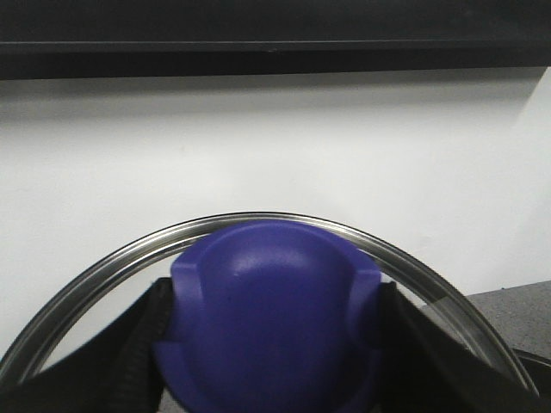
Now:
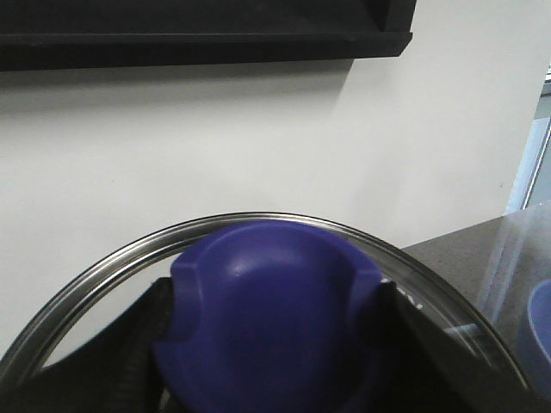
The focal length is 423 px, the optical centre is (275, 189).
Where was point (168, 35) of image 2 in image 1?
[382, 42]
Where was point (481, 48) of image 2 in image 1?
out of view
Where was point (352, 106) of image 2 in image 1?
[538, 116]
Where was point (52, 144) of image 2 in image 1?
[252, 141]
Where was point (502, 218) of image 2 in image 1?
out of view
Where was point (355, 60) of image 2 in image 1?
[547, 68]
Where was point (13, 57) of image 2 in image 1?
[252, 62]
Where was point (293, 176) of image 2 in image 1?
[461, 187]
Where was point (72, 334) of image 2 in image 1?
on the gripper
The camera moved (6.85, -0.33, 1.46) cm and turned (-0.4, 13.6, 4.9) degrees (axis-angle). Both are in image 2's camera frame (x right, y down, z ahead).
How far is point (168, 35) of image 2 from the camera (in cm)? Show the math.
In image 1: (382, 42)
Lens distortion: small
Without the rotation = (382, 42) rotated by (0.4, -13.6, -4.9) degrees = (267, 39)
Parallax in x = 267 - 168 = 99 px
Pixels from centre = 267 - 275 = -8 px
Depth = (focal length * move right - pixels from centre * move ahead) / parallax = (423 * 6.85 - (-8) * 1.46) / 99 = (2897.55 - (-11.68)) / 99 = 2909.23 / 99 = 29.4 cm
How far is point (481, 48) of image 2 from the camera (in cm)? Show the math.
In image 1: out of view, so can't triangulate
Depth: about 56.5 cm
